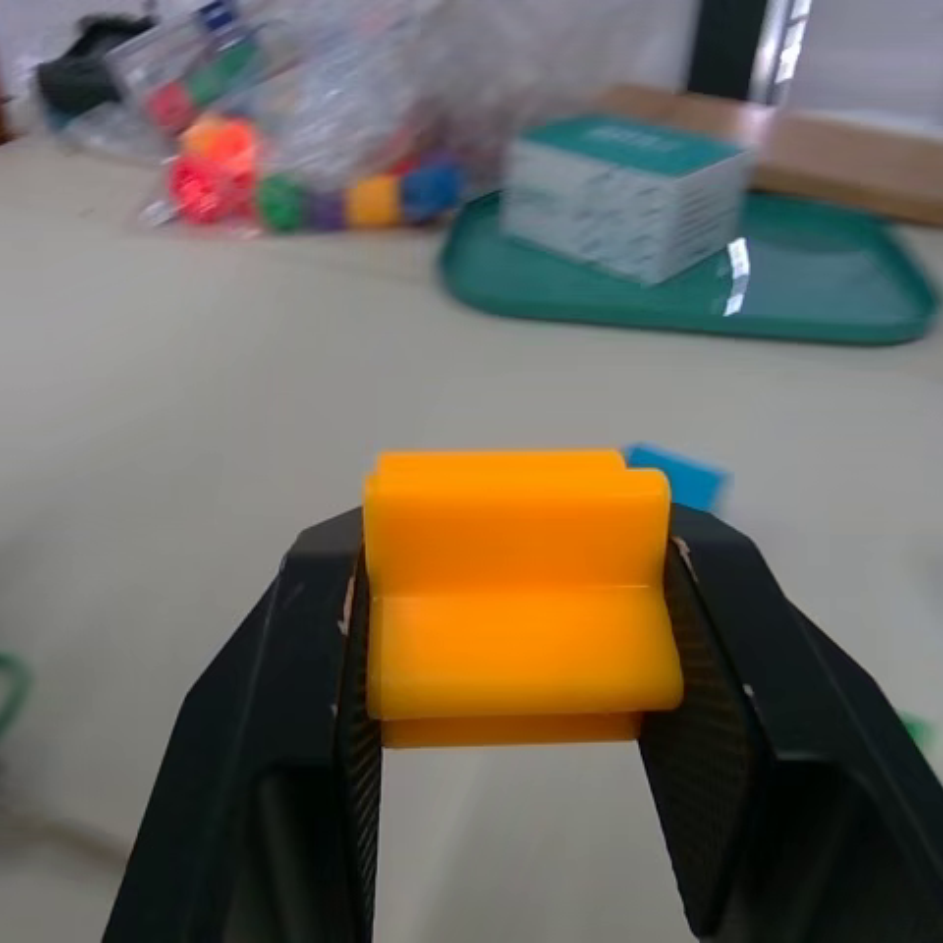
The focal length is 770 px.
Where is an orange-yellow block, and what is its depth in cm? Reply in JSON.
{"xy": [513, 560], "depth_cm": 7.7}
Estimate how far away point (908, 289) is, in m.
0.400
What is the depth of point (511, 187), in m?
0.423
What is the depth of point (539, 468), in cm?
7.9
